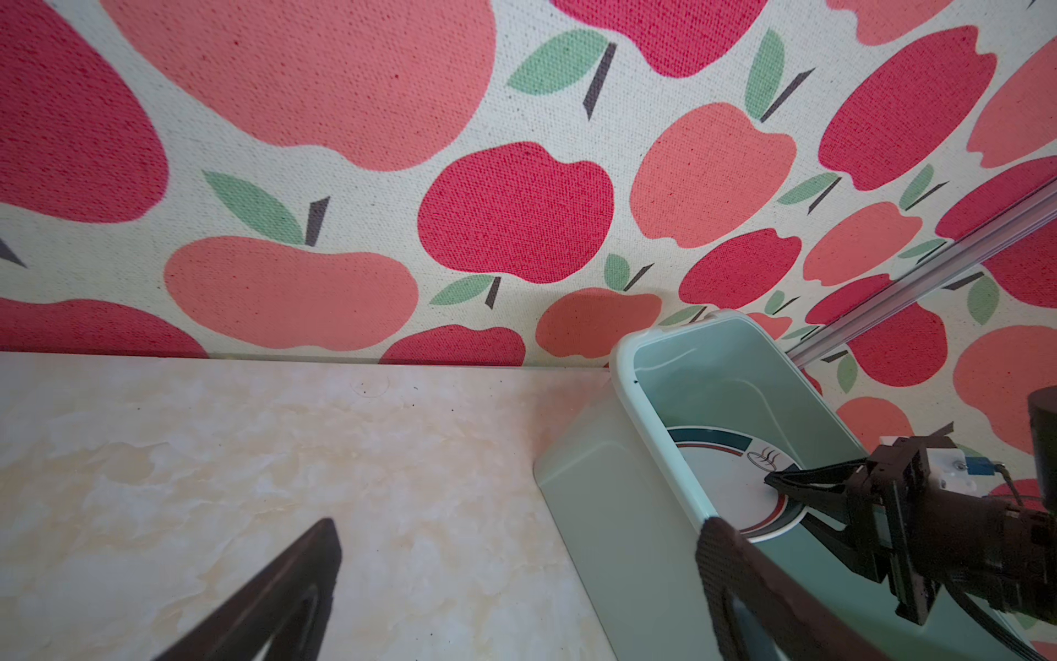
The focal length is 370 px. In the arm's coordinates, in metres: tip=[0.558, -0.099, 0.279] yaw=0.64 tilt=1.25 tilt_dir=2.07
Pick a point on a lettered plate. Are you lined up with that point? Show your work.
Lettered plate: at (732, 460)
Spot straight below the gripper: (373, 641)
Gap right in the image: about 0.283 m
Gap up in the image: about 0.122 m
Image right, in the arm's axes = (cos(yaw), sin(yaw)) = (cos(0.64), sin(0.64)) = (0.802, 0.597)
Image up, in the arm's axes = (-sin(yaw), cos(yaw)) = (-0.597, 0.802)
Move = gap right * image right + gap up * image up = 0.283 * (0.802, 0.597) + 0.122 * (-0.597, 0.802) = (0.154, 0.267) m
New position = tip + move = (0.558, -0.099) + (0.154, 0.267) = (0.712, 0.168) m
Length of the move = sqrt(0.154^2 + 0.267^2) = 0.308 m
Lined up (within 0.02 m)? 0.308 >= 0.02, so no
